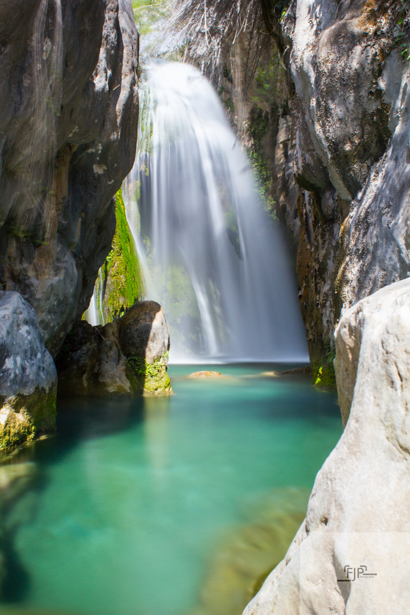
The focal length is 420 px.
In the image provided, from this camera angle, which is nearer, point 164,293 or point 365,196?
point 365,196

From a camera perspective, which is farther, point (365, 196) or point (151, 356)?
point (151, 356)

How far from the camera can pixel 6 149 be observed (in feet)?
14.2

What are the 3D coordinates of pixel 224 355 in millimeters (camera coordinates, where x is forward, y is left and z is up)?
(16578, -774, -1873)

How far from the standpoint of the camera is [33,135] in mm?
4641

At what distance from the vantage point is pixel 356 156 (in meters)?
6.26

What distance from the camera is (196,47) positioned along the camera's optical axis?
9727mm

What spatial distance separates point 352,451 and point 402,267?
385 centimetres

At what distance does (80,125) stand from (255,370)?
27.2ft

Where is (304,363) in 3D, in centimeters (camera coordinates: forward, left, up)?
(1485, -353, -196)

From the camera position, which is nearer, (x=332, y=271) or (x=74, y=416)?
(x=74, y=416)

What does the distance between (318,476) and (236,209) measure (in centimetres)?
1769

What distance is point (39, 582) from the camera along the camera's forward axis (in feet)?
7.88

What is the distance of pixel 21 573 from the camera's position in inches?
98.0

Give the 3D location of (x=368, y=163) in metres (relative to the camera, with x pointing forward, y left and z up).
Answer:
(6.12, -2.37, 2.10)

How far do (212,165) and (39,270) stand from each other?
14103 millimetres

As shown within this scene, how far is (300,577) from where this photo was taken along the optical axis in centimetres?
132

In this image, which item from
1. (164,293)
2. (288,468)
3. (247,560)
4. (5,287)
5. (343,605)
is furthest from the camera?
(164,293)

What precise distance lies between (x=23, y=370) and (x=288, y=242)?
1487cm

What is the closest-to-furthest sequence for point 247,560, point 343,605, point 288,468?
point 343,605
point 247,560
point 288,468

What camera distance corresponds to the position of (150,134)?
58.7ft

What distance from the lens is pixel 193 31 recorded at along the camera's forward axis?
9078 millimetres

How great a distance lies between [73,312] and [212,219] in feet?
40.0
